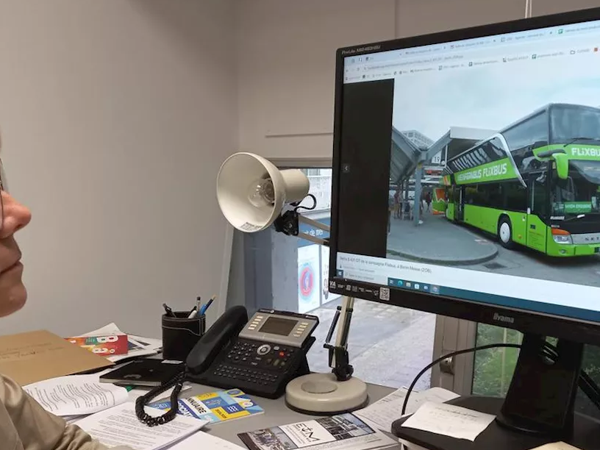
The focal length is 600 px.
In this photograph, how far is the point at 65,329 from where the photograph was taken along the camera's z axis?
2189mm

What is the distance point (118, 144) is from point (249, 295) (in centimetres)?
97

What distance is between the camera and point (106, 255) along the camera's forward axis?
234cm

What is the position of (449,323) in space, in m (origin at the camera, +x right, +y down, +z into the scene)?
(0.53, 0.35, 2.10)

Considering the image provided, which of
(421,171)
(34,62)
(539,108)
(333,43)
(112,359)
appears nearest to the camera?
(539,108)

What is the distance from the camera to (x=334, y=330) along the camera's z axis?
132 cm

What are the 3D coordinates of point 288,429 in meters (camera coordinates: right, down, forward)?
(-0.02, 0.39, 1.13)

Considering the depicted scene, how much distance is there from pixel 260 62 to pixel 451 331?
1.45m

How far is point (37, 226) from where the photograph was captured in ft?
6.92

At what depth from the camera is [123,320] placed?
2.41 m

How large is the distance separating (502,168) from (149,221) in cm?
186

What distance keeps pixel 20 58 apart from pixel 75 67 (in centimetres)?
20

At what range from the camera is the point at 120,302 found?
7.85ft

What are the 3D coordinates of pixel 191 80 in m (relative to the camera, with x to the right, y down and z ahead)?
(-0.46, -0.61, 2.62)

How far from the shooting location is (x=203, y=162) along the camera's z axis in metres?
2.70

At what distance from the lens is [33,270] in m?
2.09

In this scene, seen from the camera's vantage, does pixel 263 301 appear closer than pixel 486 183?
No

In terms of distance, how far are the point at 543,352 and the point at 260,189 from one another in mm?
695

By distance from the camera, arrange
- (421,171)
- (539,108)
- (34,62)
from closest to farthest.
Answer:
(539,108)
(421,171)
(34,62)

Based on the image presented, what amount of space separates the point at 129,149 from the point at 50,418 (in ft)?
5.04

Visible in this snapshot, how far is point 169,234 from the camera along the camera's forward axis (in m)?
2.58

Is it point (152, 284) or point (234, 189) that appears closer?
point (234, 189)

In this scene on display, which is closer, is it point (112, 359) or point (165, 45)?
point (112, 359)
